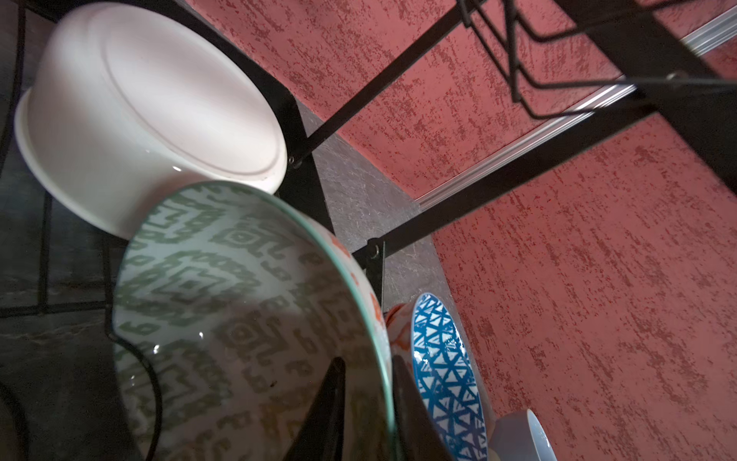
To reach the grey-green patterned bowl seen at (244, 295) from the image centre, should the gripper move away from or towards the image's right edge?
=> away from
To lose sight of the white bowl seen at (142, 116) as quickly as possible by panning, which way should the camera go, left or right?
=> right
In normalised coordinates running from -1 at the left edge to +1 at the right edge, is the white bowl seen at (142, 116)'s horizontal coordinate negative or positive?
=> negative
